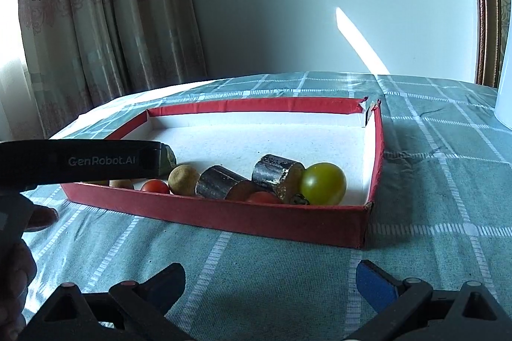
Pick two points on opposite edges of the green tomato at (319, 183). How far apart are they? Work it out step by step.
True size ≈ 3.2 cm
Edges: (300, 183), (346, 183)
Size in pixels = 346 - 300 = 46 px
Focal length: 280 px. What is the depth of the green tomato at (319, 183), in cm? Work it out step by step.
Depth = focal length * true size / size in pixels = 280 * 3.2 / 46 = 19.5 cm
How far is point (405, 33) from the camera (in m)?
0.783
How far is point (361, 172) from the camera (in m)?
0.236
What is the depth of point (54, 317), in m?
0.060
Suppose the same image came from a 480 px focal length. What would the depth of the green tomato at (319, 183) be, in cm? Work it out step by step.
Depth = focal length * true size / size in pixels = 480 * 3.2 / 46 = 33.4 cm
